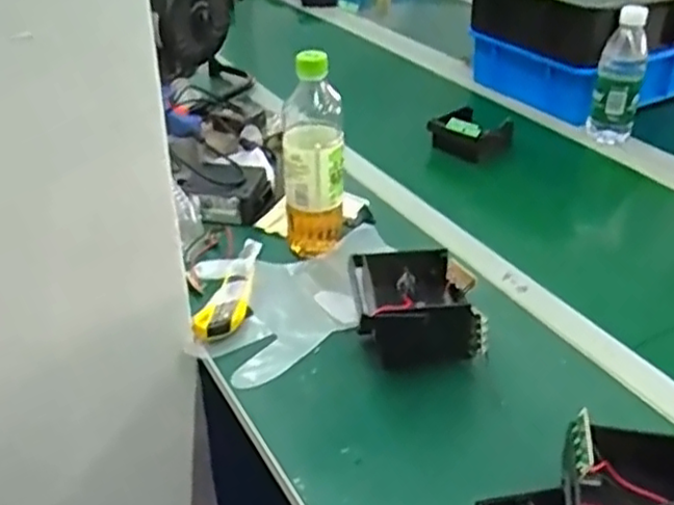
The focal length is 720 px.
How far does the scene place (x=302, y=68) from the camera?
0.70 m

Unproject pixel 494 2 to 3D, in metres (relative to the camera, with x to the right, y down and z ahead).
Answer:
(0.251, -0.398, 1.145)

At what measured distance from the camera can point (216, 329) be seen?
0.67 metres

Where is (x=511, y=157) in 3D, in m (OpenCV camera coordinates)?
(0.253, -0.138, 1.043)

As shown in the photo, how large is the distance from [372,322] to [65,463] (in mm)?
344

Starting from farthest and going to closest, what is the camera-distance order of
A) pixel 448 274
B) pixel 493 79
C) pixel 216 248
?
pixel 493 79 → pixel 216 248 → pixel 448 274

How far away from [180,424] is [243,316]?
0.416ft

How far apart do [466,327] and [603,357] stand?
0.17 metres

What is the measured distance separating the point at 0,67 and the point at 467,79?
1.12 m

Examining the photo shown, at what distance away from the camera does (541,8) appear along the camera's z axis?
1.08 meters

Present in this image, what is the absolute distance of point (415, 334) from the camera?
603 millimetres

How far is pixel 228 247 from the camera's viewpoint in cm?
78.5

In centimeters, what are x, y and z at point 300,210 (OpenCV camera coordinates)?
(-3.9, -4.5, 76.5)

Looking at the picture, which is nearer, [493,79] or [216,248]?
[216,248]

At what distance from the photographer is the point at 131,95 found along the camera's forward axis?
0.48 metres

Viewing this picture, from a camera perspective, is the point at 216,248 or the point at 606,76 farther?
the point at 606,76

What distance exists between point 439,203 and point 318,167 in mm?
371

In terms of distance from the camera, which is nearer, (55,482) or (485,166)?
(55,482)

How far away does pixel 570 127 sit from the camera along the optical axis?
3.506ft

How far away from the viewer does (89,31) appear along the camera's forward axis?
0.37m

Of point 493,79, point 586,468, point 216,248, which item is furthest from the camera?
point 493,79

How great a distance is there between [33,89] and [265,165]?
0.55 m

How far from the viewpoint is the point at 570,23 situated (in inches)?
41.35
